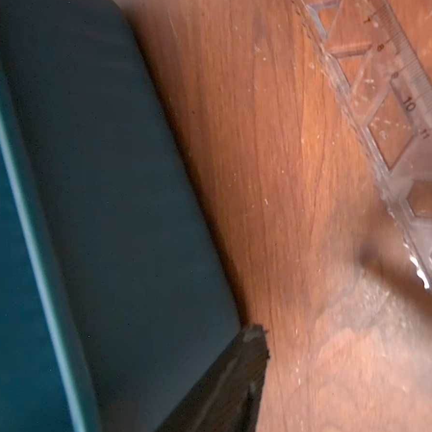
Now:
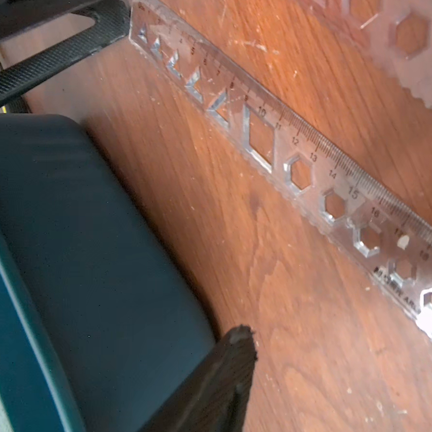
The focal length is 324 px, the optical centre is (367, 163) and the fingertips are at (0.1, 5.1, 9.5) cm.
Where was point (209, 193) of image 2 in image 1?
[301, 201]
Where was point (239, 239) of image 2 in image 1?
[323, 272]
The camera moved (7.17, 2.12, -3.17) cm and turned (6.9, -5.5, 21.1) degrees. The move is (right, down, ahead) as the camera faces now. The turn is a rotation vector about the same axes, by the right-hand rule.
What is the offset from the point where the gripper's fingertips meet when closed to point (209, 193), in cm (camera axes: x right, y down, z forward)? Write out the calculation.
Match in image 1: (301, 201)
Lens distortion: small
Without the rotation = (301, 201) rotated by (-6.9, 5.5, -21.1) degrees = (356, 256)
Shift in x = 356 - 209 = 147 px
Pixels from centre = 356 - 367 = -11 px
Depth = (focal length * move right - pixels from centre * move ahead) / shift = (324 * 7.17 - (-11) * (-3.17)) / 147 = (2323.08 - 34.87) / 147 = 2288.21 / 147 = 15.6 cm
Right of the camera = (x - centre x) * depth / focal length = (209 - 367) * 15.6 / 324 = -7.6 cm
Down from the camera = (y - centre y) * depth / focal length = (193 - 163) * 15.6 / 324 = 1.4 cm
Offset = (right, down, depth) - fingertips = (-7.6, 1.4, 15.6) - (0.1, 5.1, 9.5) = (-7.7, -3.7, 6.1) cm
Would closing now pinch that exact spot? no
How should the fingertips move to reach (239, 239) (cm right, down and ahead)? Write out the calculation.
Match in image 1: (323, 272)
Lens distortion: small
Without the rotation = (323, 272) rotated by (-6.9, 5.5, -21.1) degrees = (404, 320)
Shift in x = 404 - 239 = 165 px
Pixels from centre = 404 - 367 = 37 px
Depth = (focal length * move right - pixels from centre * move ahead) / shift = (324 * 7.17 - 37 * (-3.17)) / 165 = (2323.08 - (-117.29)) / 165 = 2440.37 / 165 = 14.8 cm
Right of the camera ~ -5.9 cm
Down from the camera ~ 3.2 cm
Offset = (right, down, depth) - fingertips = (-5.9, 3.2, 14.8) - (0.1, 5.1, 9.5) = (-6.0, -1.9, 5.3) cm
Would closing now pinch that exact spot? no
